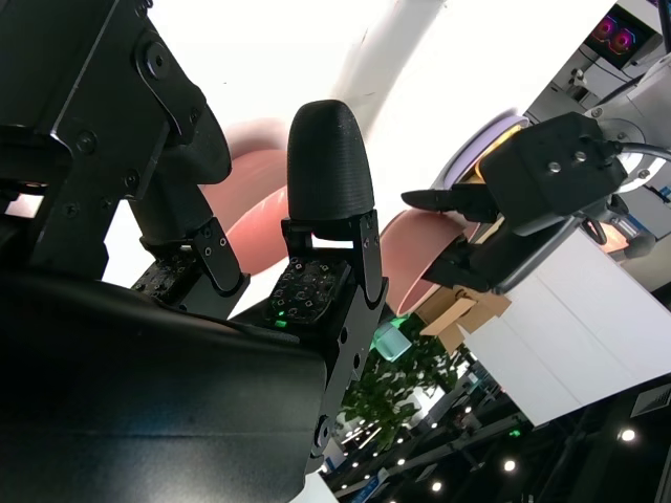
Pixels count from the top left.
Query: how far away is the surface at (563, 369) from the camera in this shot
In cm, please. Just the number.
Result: 212
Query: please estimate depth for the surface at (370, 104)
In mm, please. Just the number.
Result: 393
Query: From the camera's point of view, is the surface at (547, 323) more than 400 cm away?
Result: No.
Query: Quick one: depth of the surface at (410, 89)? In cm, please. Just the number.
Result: 42
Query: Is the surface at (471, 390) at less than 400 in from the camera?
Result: Yes.
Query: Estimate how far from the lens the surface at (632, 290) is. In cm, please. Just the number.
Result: 182
